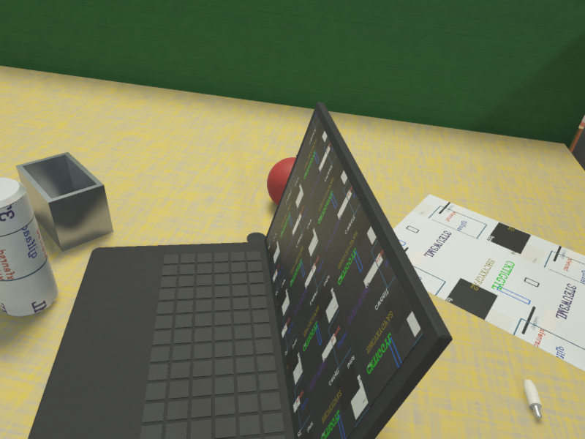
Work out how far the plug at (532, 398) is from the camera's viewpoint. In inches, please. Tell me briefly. 15.6 inches or so.
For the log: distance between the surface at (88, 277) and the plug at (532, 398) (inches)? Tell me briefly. 17.8 inches or so.
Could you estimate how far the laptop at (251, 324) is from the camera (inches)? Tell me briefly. About 17.4 inches.
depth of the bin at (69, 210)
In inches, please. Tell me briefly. Close to 20.0 inches.
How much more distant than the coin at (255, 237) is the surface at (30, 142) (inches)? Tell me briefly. 6.7 inches more distance.
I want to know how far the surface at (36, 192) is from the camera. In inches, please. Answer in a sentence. It's roughly 20.1 inches from the lens.
